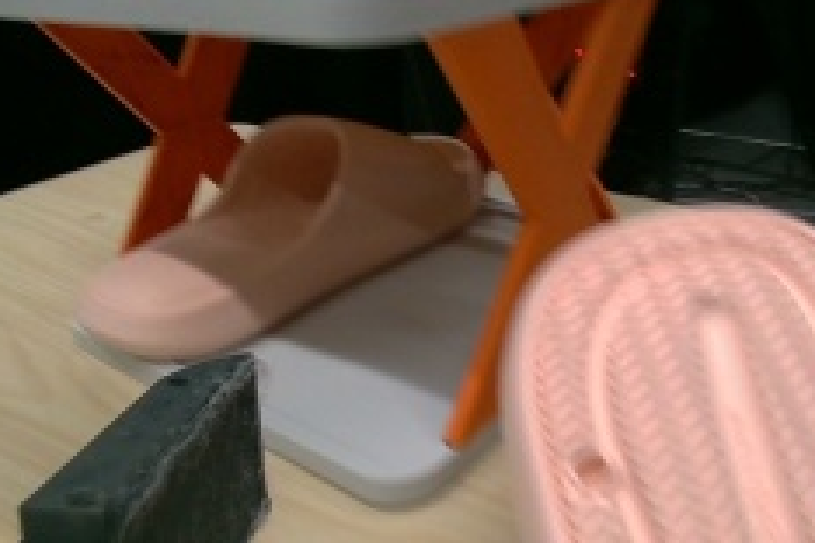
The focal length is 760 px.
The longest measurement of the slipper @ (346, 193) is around 9.0 inches.
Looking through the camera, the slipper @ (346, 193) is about 15.3 inches away.
